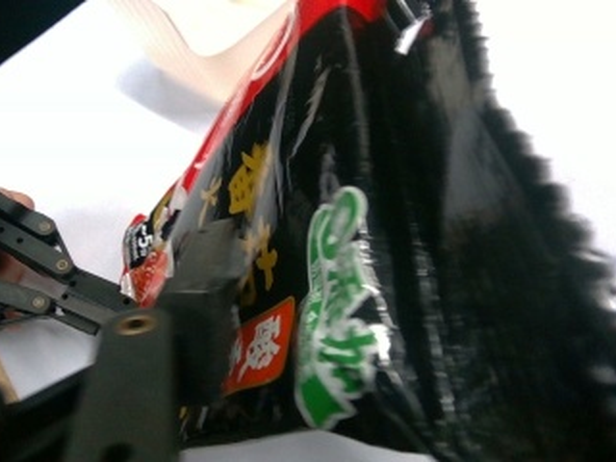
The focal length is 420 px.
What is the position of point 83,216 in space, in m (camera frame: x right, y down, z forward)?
(-0.160, -0.010, 0.285)

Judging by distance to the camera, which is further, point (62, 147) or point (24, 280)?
point (62, 147)

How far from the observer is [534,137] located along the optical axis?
9.28 inches

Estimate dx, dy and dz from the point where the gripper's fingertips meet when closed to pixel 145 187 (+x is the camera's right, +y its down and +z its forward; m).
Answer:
(-0.114, -0.037, 0.173)

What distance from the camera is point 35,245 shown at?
7.65 inches

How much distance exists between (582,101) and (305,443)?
232mm

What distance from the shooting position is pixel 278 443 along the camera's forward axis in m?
0.183

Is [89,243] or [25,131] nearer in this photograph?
[89,243]

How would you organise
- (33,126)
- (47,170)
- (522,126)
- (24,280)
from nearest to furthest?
(24,280), (522,126), (47,170), (33,126)

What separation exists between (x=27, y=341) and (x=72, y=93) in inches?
9.52

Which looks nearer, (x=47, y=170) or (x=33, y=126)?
(x=47, y=170)

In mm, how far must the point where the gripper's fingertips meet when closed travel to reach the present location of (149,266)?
117

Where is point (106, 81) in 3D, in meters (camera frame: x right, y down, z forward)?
(-0.185, -0.137, 0.369)

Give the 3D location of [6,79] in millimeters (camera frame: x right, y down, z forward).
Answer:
(-321, -161, 418)

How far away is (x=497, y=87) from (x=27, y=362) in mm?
324

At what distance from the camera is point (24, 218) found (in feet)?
0.639

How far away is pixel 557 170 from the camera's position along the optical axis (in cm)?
22.3

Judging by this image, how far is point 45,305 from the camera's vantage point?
0.606 feet

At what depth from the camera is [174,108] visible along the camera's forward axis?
32.4cm

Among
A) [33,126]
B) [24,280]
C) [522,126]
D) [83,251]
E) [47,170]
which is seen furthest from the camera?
[33,126]

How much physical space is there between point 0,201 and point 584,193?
28.5 centimetres

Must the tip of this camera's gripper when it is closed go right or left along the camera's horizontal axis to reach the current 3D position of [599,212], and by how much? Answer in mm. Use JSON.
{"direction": "right", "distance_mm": 137}

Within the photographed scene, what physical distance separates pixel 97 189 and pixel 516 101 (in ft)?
0.930

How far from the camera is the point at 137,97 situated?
34.4 cm

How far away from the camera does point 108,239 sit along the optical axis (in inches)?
10.58

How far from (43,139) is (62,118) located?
0.026 metres

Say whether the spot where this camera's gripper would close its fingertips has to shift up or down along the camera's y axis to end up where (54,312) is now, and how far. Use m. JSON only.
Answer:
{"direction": "down", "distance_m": 0.033}
